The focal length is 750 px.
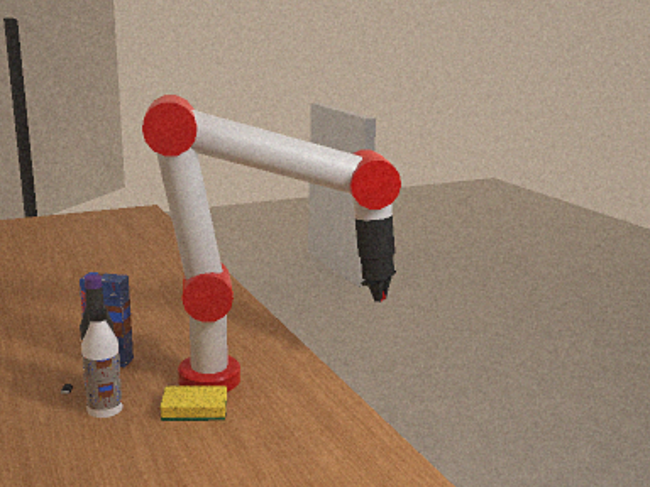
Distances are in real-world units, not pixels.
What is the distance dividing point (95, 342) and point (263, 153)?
1.427 feet

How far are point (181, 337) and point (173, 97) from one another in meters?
0.575

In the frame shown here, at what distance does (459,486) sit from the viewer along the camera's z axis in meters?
2.704

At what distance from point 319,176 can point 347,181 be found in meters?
0.054

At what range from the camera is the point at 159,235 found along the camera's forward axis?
7.627 feet

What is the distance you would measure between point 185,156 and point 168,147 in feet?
0.123

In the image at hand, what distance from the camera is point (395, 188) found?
136.1 cm

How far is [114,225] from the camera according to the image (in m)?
2.415

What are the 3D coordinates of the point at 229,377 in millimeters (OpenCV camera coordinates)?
(-179, 252, 1403)

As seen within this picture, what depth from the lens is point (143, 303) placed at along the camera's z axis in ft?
5.934

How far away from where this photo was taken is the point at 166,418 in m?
1.307

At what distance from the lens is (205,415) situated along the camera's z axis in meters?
1.311

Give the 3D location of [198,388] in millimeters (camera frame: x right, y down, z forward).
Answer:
(-230, 265, 1366)

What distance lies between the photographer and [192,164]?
128.9cm

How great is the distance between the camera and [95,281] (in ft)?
4.315

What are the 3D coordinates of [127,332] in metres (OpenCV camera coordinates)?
(-0.395, 0.178, 1.490)
